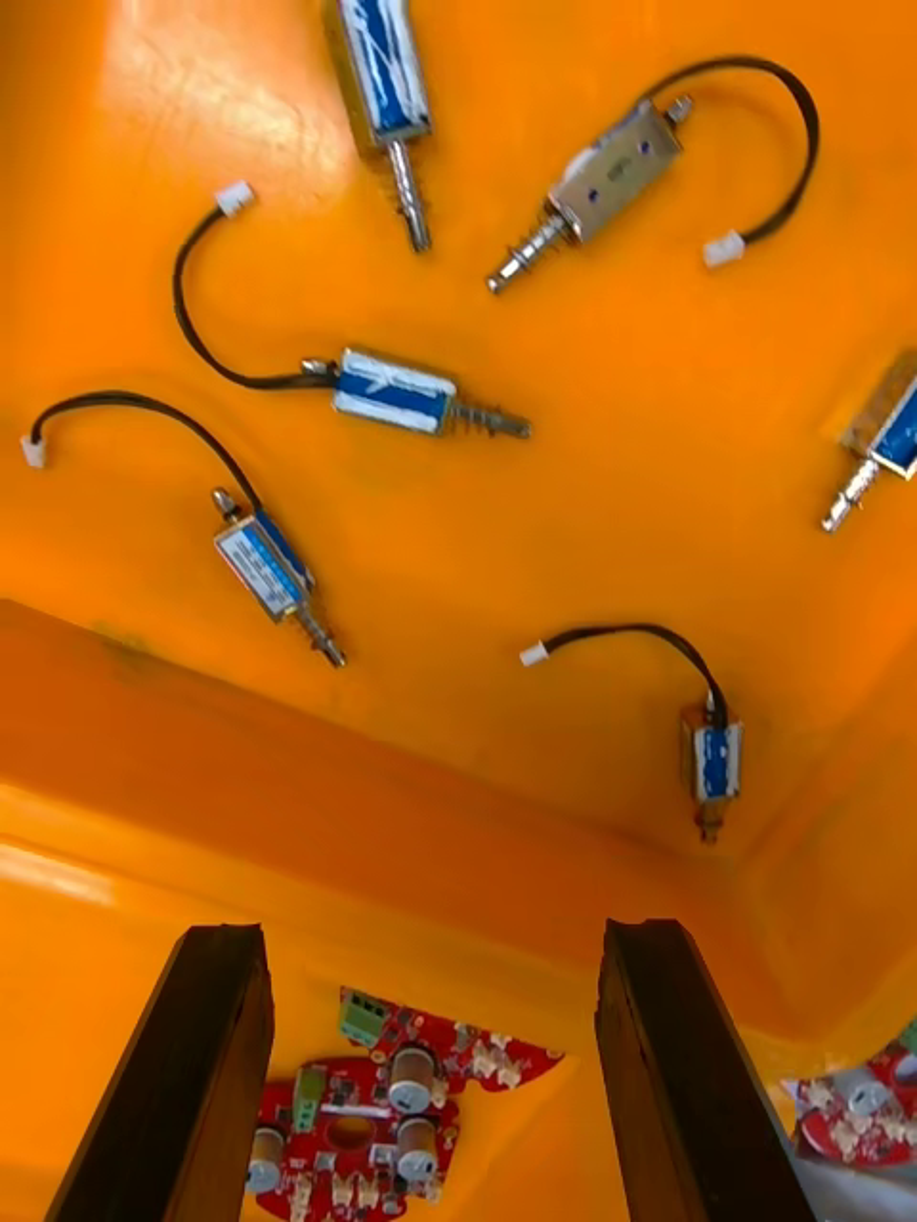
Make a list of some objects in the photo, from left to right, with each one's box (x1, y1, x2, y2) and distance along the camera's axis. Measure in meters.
red circuit board: [256, 1058, 458, 1222], 0.315 m
red circuit board: [342, 989, 564, 1094], 0.291 m

